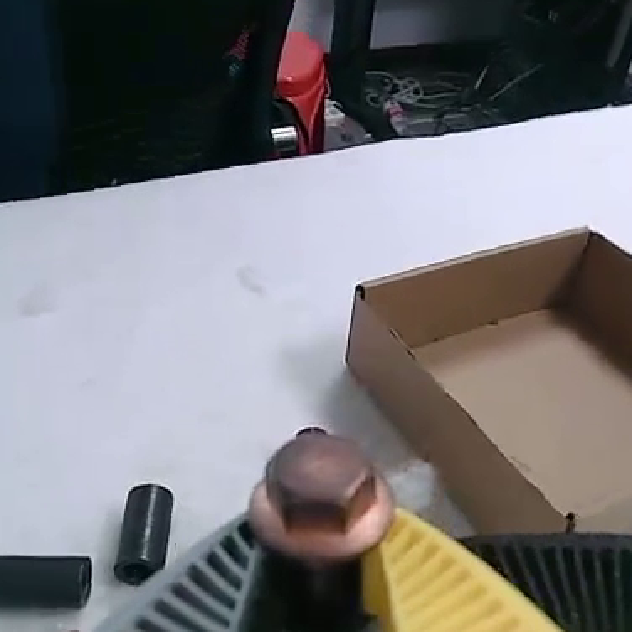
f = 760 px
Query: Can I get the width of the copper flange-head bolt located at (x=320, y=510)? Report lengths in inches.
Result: 0.7 in
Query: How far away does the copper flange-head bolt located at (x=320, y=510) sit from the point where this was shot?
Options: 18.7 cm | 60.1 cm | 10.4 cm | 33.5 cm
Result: 10.4 cm
